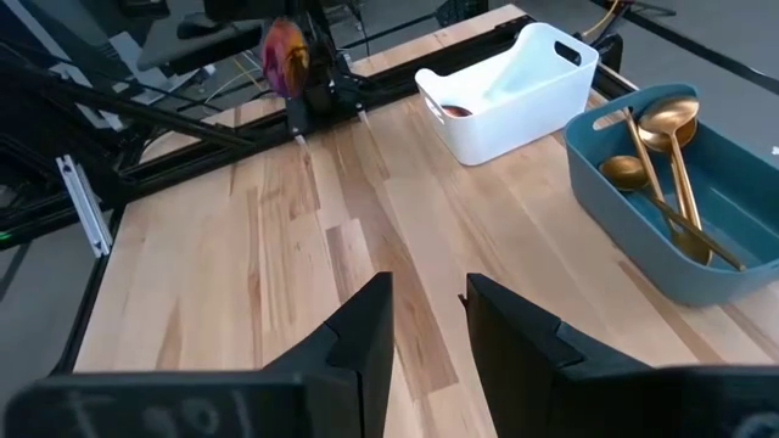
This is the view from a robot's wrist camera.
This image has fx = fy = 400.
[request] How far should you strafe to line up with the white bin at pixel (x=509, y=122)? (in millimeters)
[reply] Roughly 120 millimeters to the right.
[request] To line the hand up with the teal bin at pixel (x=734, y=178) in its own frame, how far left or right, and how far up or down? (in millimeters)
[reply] Move the gripper 303 millimeters to the right and 37 millimeters down.
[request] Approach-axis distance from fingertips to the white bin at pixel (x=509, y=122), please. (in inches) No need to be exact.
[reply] Around 15 inches forward.
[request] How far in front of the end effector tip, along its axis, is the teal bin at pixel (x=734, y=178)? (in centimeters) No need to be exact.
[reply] 26 centimeters or so.
